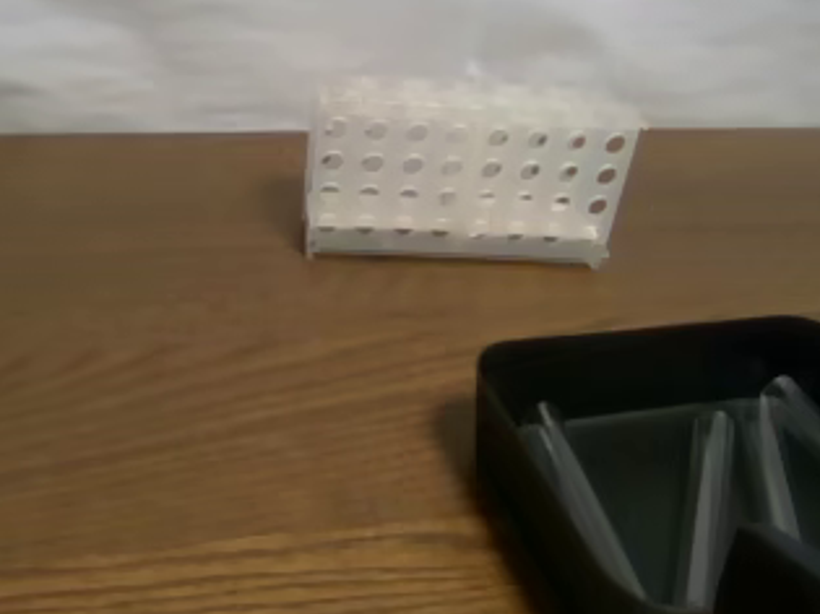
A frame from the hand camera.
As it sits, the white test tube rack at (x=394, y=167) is 0.091 m tall.
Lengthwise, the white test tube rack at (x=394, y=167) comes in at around 0.189 m.
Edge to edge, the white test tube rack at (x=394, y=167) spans 0.100 m.
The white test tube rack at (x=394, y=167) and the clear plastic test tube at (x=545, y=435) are 0.178 m apart.
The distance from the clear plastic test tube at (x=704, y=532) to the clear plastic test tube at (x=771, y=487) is 0.046 m.
